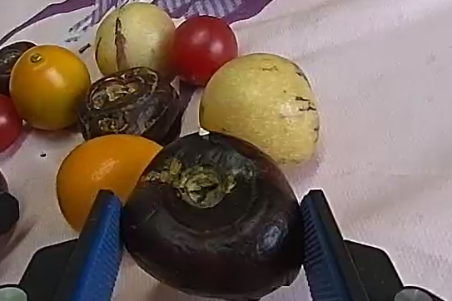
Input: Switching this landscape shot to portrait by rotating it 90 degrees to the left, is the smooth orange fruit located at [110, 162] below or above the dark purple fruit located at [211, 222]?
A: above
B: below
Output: B
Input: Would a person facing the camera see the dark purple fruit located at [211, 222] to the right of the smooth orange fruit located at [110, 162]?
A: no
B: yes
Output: A
